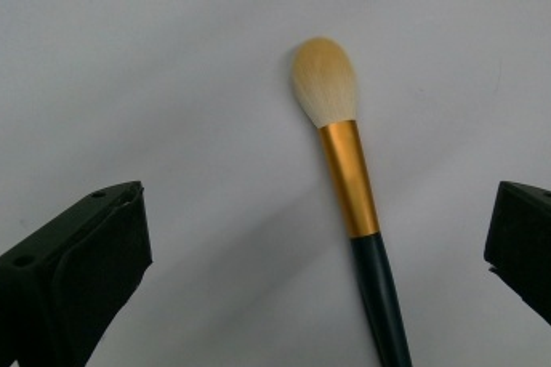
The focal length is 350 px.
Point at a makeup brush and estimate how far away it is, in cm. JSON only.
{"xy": [324, 84], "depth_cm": 13.2}
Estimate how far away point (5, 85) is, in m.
0.131
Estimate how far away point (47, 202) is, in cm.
13.0
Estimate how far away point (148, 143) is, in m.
0.137
